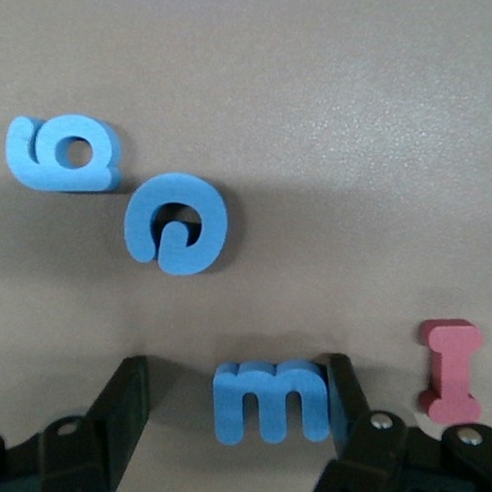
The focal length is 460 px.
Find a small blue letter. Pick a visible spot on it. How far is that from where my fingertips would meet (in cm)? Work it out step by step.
Where the fingertips would meet: pixel (238, 375), depth ≈ 16.4 cm
Small blue letter: pixel (36, 142), depth ≈ 14.0 cm
Forward = object depth - fingertip depth = 14.0 - 16.4 = -2.4 cm
Right of the fingertips ≈ -6.0 cm
Down from the fingertips ≈ -7.9 cm
Distance = sqrt(forward^2 + right^2 + down^2) = sqrt((-2.4)^2 + (-6.0)^2 + (-7.9)^2) = 10.2 cm
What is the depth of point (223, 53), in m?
0.146
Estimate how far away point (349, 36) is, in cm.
14.5
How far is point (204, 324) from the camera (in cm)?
15.1
